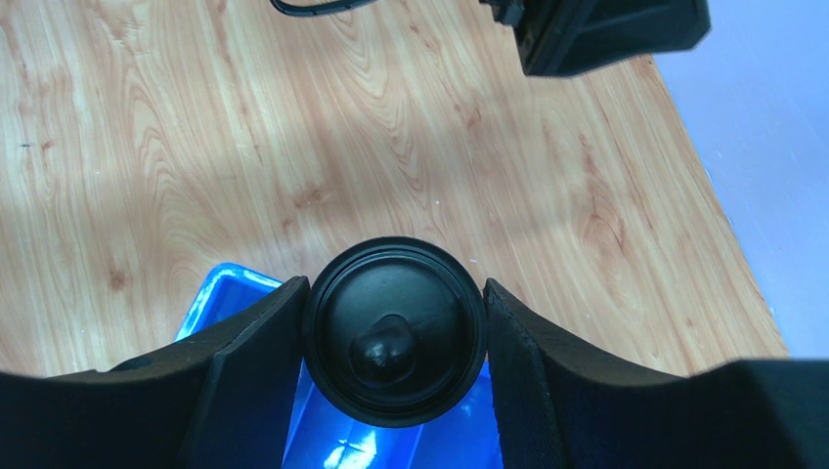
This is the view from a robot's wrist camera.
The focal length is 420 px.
Let's figure out how wide the black lid is. Use cm.
=> 5.8 centimeters
Okay, the black lid versus the blue tray: which one's closer to the camera?
=> the black lid
